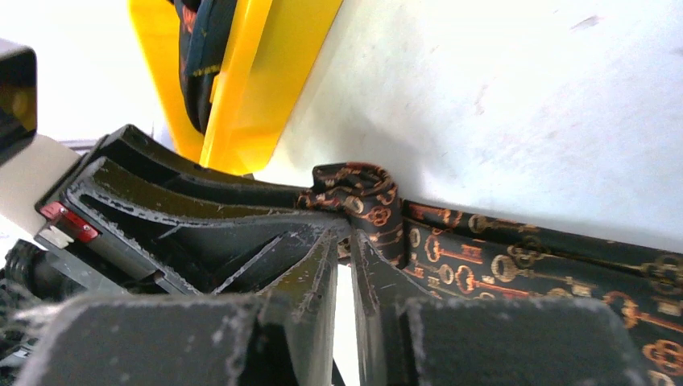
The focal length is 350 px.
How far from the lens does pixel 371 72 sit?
18.9 cm

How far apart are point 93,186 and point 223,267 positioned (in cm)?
6.8

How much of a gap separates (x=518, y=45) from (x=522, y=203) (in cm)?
6.0

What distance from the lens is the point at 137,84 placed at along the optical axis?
1.764 feet

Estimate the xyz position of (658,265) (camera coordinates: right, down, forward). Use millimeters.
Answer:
(95, 22, 103)

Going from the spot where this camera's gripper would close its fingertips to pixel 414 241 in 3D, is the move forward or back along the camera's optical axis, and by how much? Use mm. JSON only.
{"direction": "forward", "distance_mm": 19}

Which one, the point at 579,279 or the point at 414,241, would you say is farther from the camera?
the point at 414,241

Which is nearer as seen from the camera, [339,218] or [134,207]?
[134,207]

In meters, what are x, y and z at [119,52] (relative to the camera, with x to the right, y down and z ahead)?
(-0.318, -0.199, 0.484)

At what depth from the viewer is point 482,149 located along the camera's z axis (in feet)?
0.479

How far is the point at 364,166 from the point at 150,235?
0.103 m

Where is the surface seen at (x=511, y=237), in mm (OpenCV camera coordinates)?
(66, 18, 137)

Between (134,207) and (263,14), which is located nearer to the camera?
(134,207)

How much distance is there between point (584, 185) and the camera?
0.390 feet

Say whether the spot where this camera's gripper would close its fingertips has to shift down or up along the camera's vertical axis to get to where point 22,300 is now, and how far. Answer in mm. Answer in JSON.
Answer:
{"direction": "down", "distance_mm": 31}

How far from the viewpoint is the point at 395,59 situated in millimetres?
175

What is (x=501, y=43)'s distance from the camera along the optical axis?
13.3 cm

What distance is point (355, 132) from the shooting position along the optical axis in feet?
0.677

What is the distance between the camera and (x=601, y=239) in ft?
0.382

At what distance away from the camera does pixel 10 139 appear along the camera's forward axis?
13.9 centimetres

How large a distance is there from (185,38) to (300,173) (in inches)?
4.63

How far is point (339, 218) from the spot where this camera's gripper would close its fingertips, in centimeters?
2.6

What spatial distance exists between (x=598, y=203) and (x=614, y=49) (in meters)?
0.049

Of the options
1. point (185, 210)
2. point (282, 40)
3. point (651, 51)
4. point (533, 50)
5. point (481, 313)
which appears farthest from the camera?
point (282, 40)

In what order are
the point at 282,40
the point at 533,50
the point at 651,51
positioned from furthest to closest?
the point at 282,40
the point at 533,50
the point at 651,51

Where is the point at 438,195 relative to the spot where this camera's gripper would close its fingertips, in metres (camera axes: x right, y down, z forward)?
(0.046, -0.017, 0.018)

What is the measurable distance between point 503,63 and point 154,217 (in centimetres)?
15.0
